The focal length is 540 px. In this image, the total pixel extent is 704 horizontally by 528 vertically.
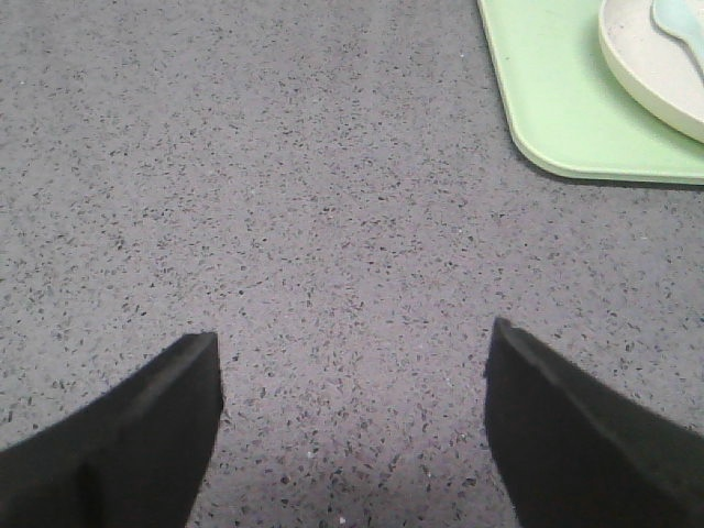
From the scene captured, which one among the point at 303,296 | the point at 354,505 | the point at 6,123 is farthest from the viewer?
the point at 6,123

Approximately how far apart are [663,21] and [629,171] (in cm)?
17.8

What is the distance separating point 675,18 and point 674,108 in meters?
0.138

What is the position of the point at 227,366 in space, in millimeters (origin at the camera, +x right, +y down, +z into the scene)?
(-54, 54, 231)

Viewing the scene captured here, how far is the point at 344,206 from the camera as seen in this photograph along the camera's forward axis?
0.289 meters

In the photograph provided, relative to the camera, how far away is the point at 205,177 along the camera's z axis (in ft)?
0.959

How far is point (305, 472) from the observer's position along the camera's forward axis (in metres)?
0.209

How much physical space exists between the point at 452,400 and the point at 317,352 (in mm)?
62

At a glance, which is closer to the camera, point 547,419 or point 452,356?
point 547,419

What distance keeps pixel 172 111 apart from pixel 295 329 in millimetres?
161

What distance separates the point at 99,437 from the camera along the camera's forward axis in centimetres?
7.3

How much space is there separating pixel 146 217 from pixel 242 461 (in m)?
0.131

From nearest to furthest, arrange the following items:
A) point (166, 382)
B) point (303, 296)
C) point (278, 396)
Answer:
1. point (166, 382)
2. point (278, 396)
3. point (303, 296)

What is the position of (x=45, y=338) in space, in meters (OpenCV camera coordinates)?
(-0.131, 0.042, 0.233)

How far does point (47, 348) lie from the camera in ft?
0.755

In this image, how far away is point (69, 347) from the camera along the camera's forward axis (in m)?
0.231

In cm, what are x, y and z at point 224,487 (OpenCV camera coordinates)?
(-4.8, 9.3, 20.4)

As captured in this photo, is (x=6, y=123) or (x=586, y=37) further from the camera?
(x=586, y=37)

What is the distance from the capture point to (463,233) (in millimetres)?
285

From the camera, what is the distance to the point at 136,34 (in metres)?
0.360

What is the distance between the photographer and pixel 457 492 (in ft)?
0.689

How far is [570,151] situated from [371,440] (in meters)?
0.212
